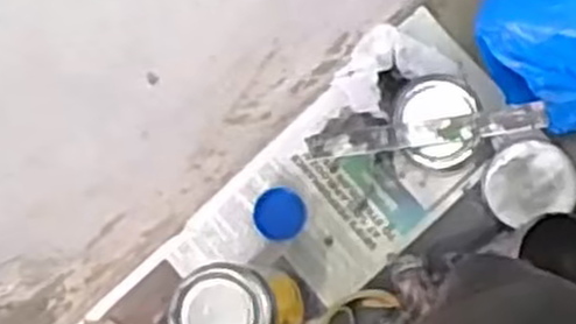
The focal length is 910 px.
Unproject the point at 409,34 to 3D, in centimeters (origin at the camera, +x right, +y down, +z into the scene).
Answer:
(10.2, -10.6, 75.3)

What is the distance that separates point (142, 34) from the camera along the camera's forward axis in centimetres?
47.2

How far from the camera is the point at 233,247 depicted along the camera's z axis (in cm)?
80.6

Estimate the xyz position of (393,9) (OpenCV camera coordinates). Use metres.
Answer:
(0.085, -0.123, 0.730)

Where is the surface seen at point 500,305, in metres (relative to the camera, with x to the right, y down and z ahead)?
(0.097, 0.066, 0.414)

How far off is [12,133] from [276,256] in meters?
0.36

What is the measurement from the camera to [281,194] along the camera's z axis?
787 millimetres

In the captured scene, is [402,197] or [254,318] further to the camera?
[402,197]

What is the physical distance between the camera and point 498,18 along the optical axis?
26.54 inches

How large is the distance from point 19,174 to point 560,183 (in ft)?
1.43

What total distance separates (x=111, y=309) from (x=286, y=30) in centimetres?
33.5

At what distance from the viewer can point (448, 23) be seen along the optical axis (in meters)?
0.78

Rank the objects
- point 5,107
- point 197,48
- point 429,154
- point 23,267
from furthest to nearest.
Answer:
point 429,154 → point 23,267 → point 197,48 → point 5,107

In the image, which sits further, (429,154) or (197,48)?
(429,154)

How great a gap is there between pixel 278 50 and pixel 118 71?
0.549 feet

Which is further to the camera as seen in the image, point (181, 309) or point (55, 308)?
point (55, 308)

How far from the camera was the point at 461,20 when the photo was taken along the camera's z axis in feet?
2.56

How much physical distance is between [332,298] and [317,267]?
29 millimetres

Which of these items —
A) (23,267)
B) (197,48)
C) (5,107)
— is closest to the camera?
(5,107)

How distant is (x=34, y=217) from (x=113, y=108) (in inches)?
3.97

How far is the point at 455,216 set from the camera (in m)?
0.76

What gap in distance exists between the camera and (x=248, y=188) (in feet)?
2.64

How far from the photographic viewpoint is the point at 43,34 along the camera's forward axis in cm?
40.7
